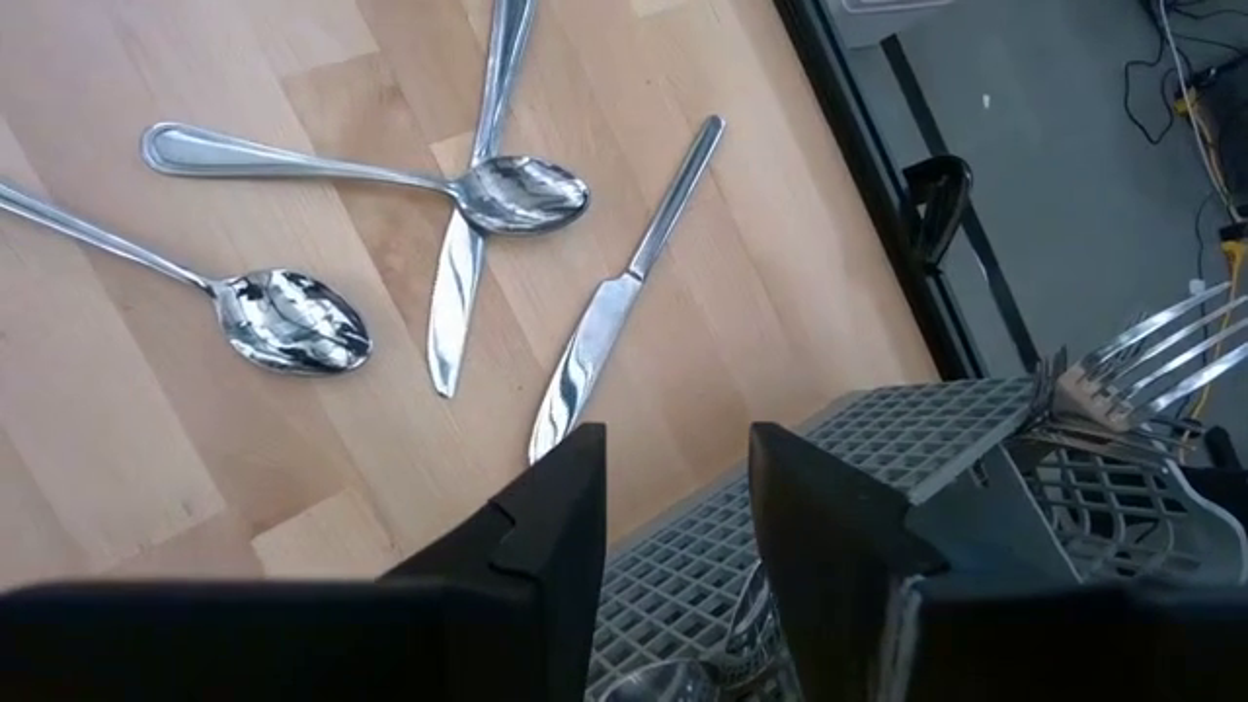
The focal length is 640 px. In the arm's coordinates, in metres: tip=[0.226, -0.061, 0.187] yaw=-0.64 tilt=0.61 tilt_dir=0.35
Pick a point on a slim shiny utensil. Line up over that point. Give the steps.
Slim shiny utensil: pixel (587, 351)
Where the gripper would land: (490, 441)
Gap right in the image ≈ 0.047 m
Gap up in the image ≈ 0.045 m
Image right, in the arm's axes = (cos(yaw), sin(yaw)) = (cos(-0.64), sin(-0.64)) = (0.802, -0.597)
Image up, in the arm's axes = (-sin(yaw), cos(yaw)) = (0.597, 0.802)
Move = gap right × image right + gap up × image up = 0.047 × (0.802, -0.597) + 0.045 × (0.597, 0.802) = (0.065, 0.008) m
Goal = tip + move = (0.226, -0.061) + (0.065, 0.008) = (0.291, -0.053) m
Length of the move = √(0.065² + 0.008²) = 0.065 m
Lined up already (within 0.02 m)? 0.065 ≥ 0.02, so no
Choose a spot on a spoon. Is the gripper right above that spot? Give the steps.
Spoon: pixel (517, 195)
Where the gripper would land: (490, 441)
Gap right in the image ≈ 0.004 m
Gap up in the image ≈ 0.110 m
Image right, in the arm's axes = (cos(yaw), sin(yaw)) = (cos(-0.64), sin(-0.64)) = (0.802, -0.597)
Image up, in the arm's axes = (-sin(yaw), cos(yaw)) = (0.597, 0.802)
Move = gap right × image right + gap up × image up = 0.004 × (0.802, -0.597) + 0.110 × (0.597, 0.802) = (0.069, 0.086) m
Goal = tip + move = (0.226, -0.061) + (0.069, 0.086) = (0.295, 0.025) m
Length of the move = √(0.069² + 0.086²) = 0.110 m
Lined up (within 0.02 m)? 0.110 ≥ 0.02, so no
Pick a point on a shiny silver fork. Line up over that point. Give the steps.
Shiny silver fork: pixel (1120, 400)
Where the gripper would land: (490, 441)
Gap right in the image ≈ 0.193 m
Gap up in the image ≈ 0.017 m
Image right, in the arm's axes = (cos(yaw), sin(yaw)) = (cos(-0.64), sin(-0.64)) = (0.802, -0.597)
Image up, in the arm's axes = (-sin(yaw), cos(yaw)) = (0.597, 0.802)
Move = gap right × image right + gap up × image up = 0.193 × (0.802, -0.597) + 0.017 × (0.597, 0.802) = (0.165, -0.102) m
Goal = tip + move = (0.226, -0.061) + (0.165, -0.102) = (0.391, -0.163) m
Length of the move = √(0.165² + (-0.102)²) = 0.194 m
Lined up already (within 0.02 m)? 0.194 ≥ 0.02, so no
